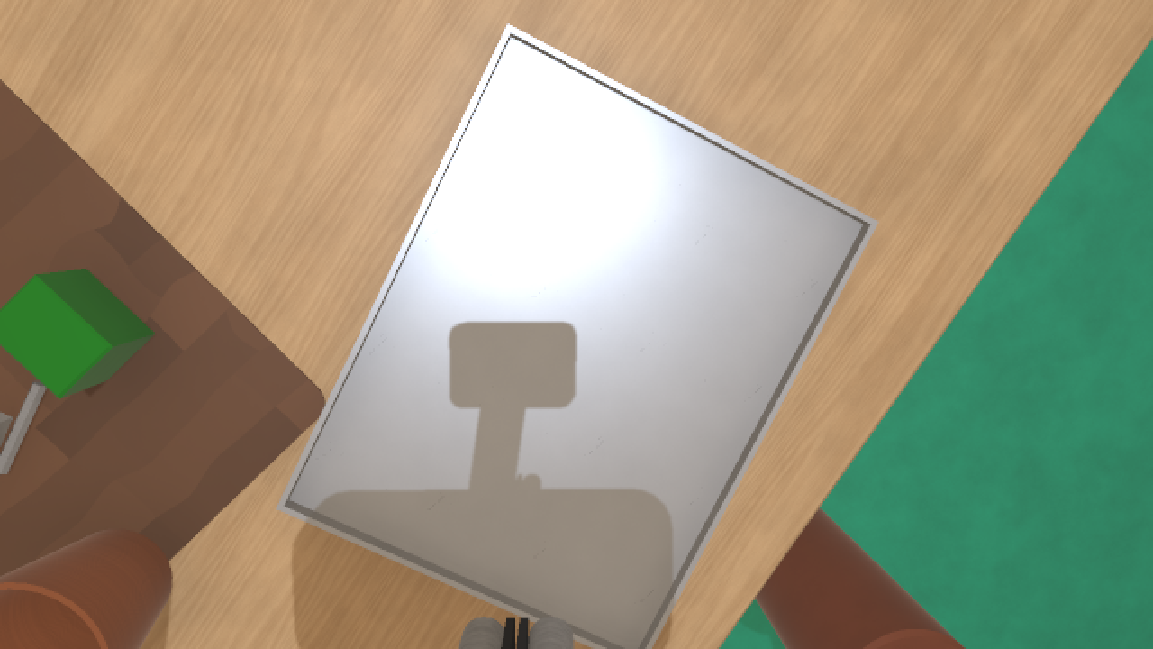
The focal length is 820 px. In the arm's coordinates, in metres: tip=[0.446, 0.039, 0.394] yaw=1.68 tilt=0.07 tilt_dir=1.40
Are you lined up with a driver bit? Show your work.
Driver bit: at (20, 426)
Spot straight below the gripper: (519, 356)
Gap right in the image: about -0.264 m
Gap up in the image: about -0.034 m
Image right, in the arm's axes = (cos(yaw), sin(yaw)) = (cos(1.68), sin(1.68)) = (-0.109, 0.994)
Image up, in the arm's axes = (-sin(yaw), cos(yaw)) = (-0.994, -0.109)
Move = gap right * image right + gap up * image up = -0.264 * (-0.109, 0.994) + (-0.034) * (-0.994, -0.109) = (0.063, -0.259) m
New position = tip + move = (0.446, 0.039) + (0.063, -0.259) = (0.509, -0.220) m
Distance to move = sqrt(0.063^2 + (-0.259)^2) = 0.267 m
Lined up (within 0.02 m)? 0.267 >= 0.02, so no
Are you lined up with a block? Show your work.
Block: at (69, 330)
Spot straight below the gripper: (519, 356)
Gap right in the image: about -0.213 m
Gap up in the image: about 0.022 m
Image right, in the arm's axes = (cos(yaw), sin(yaw)) = (cos(1.68), sin(1.68)) = (-0.109, 0.994)
Image up, in the arm's axes = (-sin(yaw), cos(yaw)) = (-0.994, -0.109)
Move = gap right * image right + gap up * image up = -0.213 * (-0.109, 0.994) + 0.022 * (-0.994, -0.109) = (0.001, -0.214) m
New position = tip + move = (0.446, 0.039) + (0.001, -0.214) = (0.447, -0.175) m
Distance to move = sqrt(0.001^2 + (-0.214)^2) = 0.214 m
Lined up (within 0.02 m)? 0.214 >= 0.02, so no
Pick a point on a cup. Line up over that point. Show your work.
Cup: at (96, 586)
Spot straight below the gripper: (519, 356)
Gap right in the image: about -0.197 m
Gap up in the image: about -0.095 m
Image right, in the arm's axes = (cos(yaw), sin(yaw)) = (cos(1.68), sin(1.68)) = (-0.109, 0.994)
Image up, in the arm's axes = (-sin(yaw), cos(yaw)) = (-0.994, -0.109)
Move = gap right * image right + gap up * image up = -0.197 * (-0.109, 0.994) + (-0.095) * (-0.994, -0.109) = (0.116, -0.185) m
New position = tip + move = (0.446, 0.039) + (0.116, -0.185) = (0.562, -0.146) m
Distance to move = sqrt(0.116^2 + (-0.185)^2) = 0.218 m
Lined up before moving (within 0.02 m)? 0.218 >= 0.02, so no
